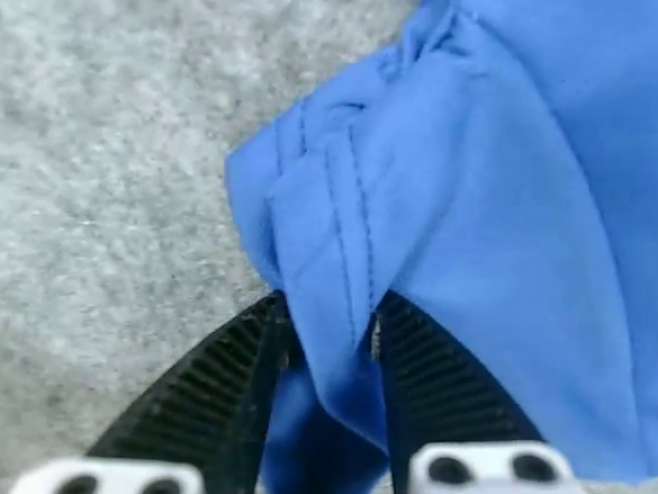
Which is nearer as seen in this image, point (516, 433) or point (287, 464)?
point (516, 433)

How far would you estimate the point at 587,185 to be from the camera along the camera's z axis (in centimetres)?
10.8

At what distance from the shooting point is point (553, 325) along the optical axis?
12.1 cm

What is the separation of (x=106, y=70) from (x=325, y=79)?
0.042 m

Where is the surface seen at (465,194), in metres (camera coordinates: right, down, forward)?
(0.029, -0.011, 0.109)

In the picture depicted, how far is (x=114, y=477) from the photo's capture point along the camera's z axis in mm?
74

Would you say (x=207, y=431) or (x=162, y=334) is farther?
(x=162, y=334)

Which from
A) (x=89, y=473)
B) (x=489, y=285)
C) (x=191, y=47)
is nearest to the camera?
(x=89, y=473)

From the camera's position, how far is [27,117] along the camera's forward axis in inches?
4.00

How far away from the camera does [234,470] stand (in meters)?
0.086

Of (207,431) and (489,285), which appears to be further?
(489,285)

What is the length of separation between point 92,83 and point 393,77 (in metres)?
0.058

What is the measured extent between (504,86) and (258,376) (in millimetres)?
75

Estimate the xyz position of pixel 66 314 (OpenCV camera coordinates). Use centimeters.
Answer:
(-6.2, 1.6, 12.3)

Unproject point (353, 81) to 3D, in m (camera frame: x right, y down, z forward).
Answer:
(0.005, -0.032, 0.098)

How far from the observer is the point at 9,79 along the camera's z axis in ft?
0.322

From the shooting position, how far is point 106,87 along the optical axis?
9.9 cm

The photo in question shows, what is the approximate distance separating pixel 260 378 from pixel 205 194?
40 millimetres

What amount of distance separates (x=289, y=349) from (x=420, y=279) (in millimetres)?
35

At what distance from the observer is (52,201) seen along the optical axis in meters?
0.110

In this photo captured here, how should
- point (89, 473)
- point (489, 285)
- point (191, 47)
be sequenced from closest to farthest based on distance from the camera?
point (89, 473) → point (191, 47) → point (489, 285)

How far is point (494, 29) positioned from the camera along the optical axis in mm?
95

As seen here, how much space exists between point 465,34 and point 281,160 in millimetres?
43
